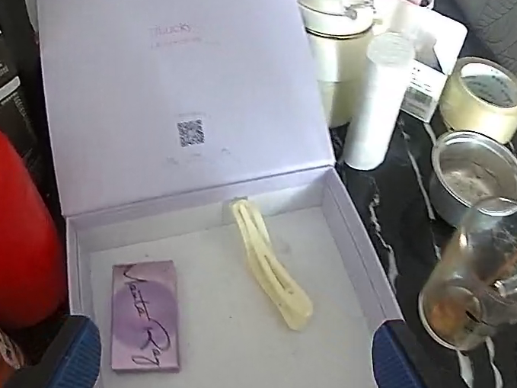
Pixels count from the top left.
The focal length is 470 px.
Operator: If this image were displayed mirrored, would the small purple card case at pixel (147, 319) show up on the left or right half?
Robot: right
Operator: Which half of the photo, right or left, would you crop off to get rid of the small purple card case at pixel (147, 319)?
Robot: left
